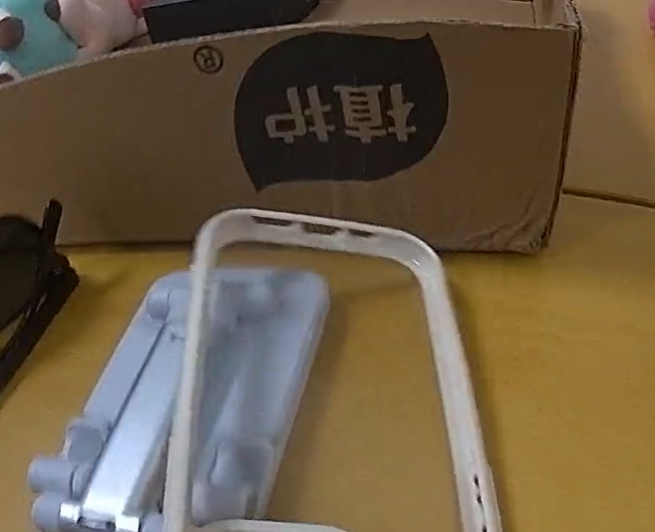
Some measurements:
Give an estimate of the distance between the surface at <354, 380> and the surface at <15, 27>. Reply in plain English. Around 33.7 centimetres, point to point.
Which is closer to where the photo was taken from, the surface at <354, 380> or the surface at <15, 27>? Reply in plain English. That would be the surface at <354, 380>.
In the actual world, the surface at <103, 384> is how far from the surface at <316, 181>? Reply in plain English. They're about 9.3 centimetres apart.
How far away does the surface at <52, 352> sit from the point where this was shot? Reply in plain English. It's roughly 20.8 centimetres from the lens.
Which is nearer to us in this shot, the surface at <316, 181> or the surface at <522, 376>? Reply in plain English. The surface at <522, 376> is closer to the camera.
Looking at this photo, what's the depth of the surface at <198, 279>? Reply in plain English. About 16.7 centimetres from the camera.
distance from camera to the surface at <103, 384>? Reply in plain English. Roughly 17.2 centimetres from the viewpoint.
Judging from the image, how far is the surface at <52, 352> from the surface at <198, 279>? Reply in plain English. roughly 8.1 centimetres
